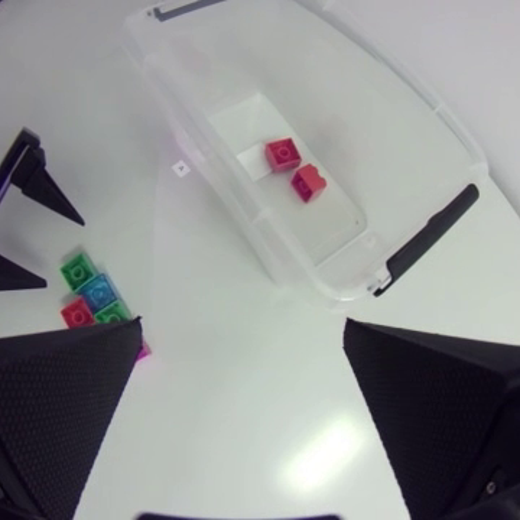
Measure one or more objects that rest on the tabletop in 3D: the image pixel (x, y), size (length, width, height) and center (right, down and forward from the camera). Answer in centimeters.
- green toy brick: [78, 270]; [3.6, 3.1, 2.0]; [-19.3, 1.6, 31.4] cm

